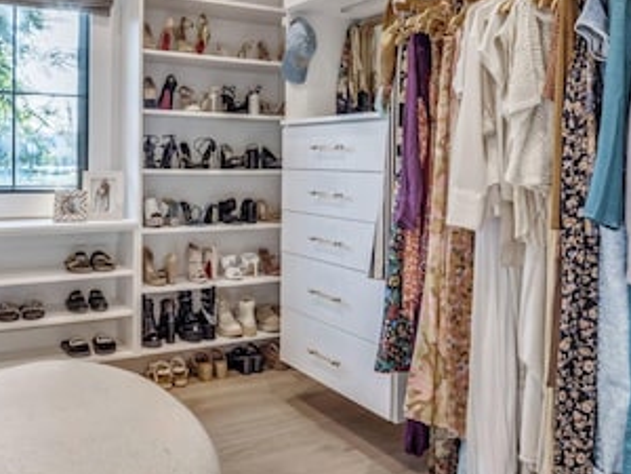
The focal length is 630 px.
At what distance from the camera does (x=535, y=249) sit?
1.80 metres

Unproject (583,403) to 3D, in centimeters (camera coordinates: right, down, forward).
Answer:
(65, 40, 169)

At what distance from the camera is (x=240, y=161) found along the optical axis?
3.31m

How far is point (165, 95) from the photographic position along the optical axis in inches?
119

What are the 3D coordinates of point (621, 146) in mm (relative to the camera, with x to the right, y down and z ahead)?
(697, -216, 1517)

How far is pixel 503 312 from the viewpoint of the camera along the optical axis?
1890 millimetres

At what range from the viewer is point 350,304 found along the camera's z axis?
246 centimetres

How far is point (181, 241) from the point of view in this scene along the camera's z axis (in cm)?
333

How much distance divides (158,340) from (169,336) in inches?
2.2

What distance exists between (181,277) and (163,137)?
731 mm

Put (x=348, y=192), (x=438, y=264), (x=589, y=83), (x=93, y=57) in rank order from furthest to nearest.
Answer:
1. (x=93, y=57)
2. (x=348, y=192)
3. (x=438, y=264)
4. (x=589, y=83)

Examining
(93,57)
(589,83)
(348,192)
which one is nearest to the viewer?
(589,83)

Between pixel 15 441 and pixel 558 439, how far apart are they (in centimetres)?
132

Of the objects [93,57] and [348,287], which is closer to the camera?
[348,287]

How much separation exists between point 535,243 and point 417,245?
15.9 inches

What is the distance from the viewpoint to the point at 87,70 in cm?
301

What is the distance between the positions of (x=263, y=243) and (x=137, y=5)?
1463mm

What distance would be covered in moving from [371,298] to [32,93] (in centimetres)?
188

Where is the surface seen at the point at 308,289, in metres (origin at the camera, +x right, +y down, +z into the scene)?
(-0.04, 0.21, 2.70)

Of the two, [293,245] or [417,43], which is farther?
[293,245]

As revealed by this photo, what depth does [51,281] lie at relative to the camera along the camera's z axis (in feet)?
9.21

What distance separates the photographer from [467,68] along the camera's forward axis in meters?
1.84

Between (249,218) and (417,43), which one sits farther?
(249,218)
